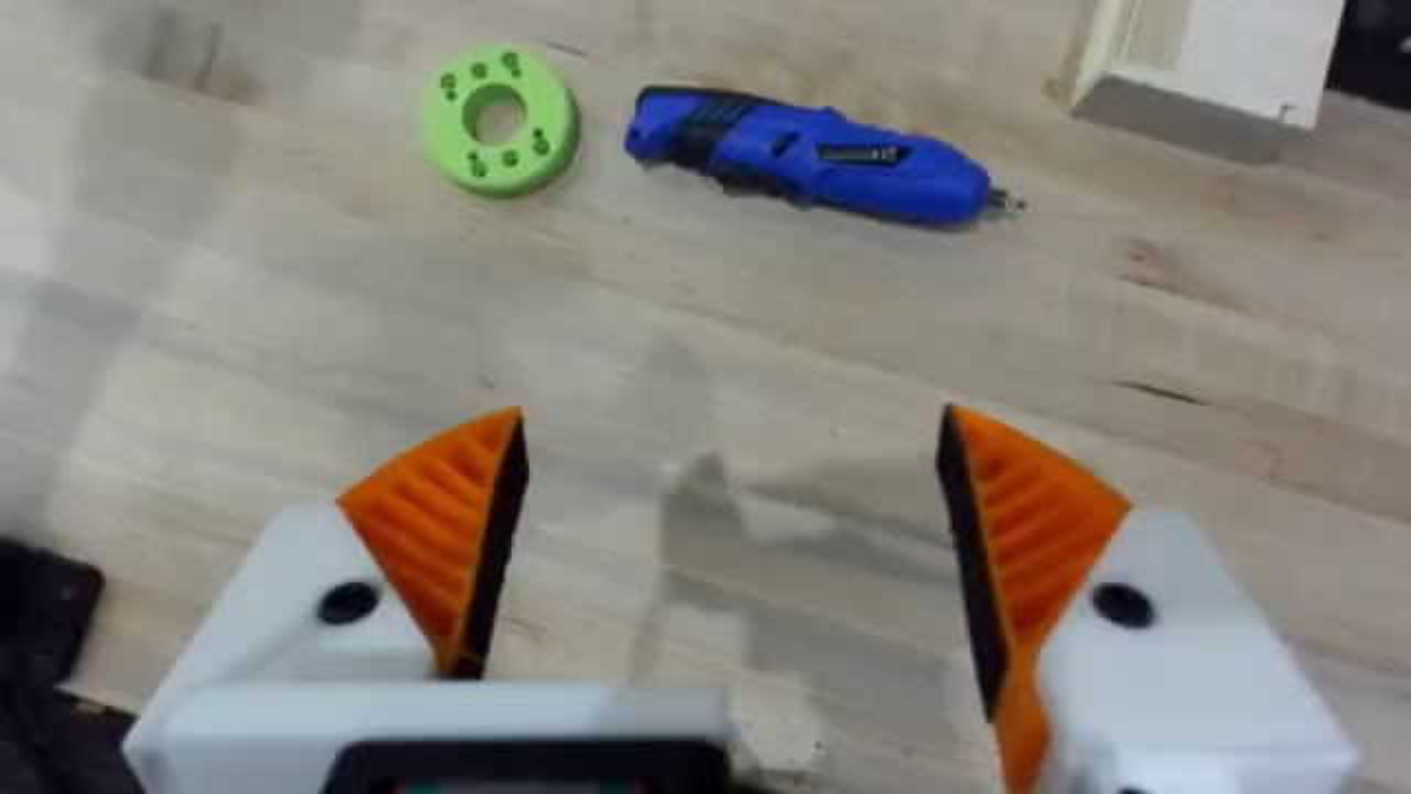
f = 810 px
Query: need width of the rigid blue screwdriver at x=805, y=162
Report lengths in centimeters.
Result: Something like 5.1 centimeters.
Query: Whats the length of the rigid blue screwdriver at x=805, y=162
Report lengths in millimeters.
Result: Maybe 221 millimeters.
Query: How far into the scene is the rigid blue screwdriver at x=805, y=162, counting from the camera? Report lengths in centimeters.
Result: Looks like 44.0 centimeters.
